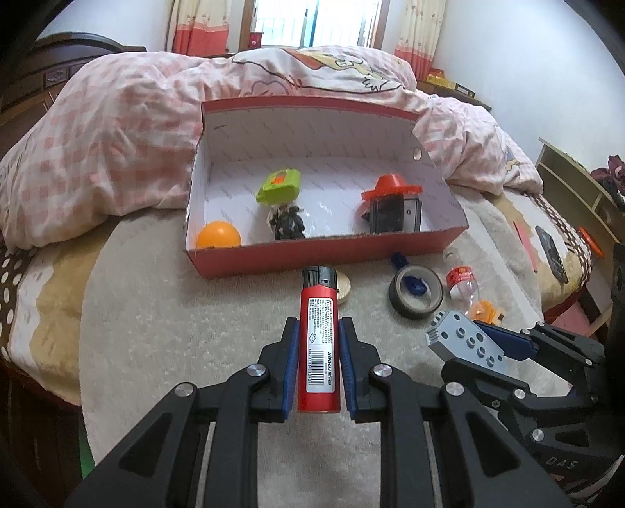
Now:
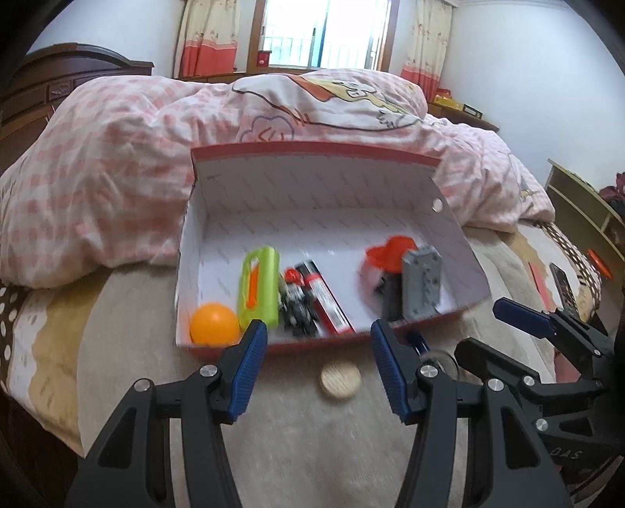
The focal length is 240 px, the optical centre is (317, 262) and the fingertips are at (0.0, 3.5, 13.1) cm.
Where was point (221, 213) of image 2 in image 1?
[223, 161]
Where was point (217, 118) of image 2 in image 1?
[221, 83]
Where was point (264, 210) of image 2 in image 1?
[262, 157]
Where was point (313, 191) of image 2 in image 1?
[306, 141]
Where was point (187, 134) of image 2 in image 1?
[195, 95]
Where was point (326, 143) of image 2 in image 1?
[317, 97]
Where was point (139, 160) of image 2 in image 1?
[152, 116]
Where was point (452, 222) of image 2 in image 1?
[430, 166]
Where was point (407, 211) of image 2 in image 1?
[391, 162]
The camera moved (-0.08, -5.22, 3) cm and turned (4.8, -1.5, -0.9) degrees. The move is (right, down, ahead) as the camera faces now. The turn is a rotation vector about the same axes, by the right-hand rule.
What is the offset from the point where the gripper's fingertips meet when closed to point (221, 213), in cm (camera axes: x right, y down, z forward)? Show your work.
In image 1: (223, 161)
Lens distortion: too large to triangulate
Depth ≈ 25.7 cm
Right of the camera ≈ -11.1 cm
Down from the camera ≈ -5.5 cm
Offset = (right, down, depth) - fingertips = (-11.1, -5.5, 25.7) - (0.0, 3.5, 13.1) = (-11.1, -9.0, 12.6) cm
Between the fingers? no
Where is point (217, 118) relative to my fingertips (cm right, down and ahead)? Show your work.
In image 1: (221, 83)
Lens distortion: too large to triangulate
Depth ≈ 23.2 cm
Right of the camera ≈ -12.0 cm
Down from the camera ≈ -17.2 cm
Offset = (right, down, depth) - fingertips = (-12.0, -17.2, 23.2) - (0.0, 3.5, 13.1) = (-12.0, -20.7, 10.1) cm
Between the fingers? no
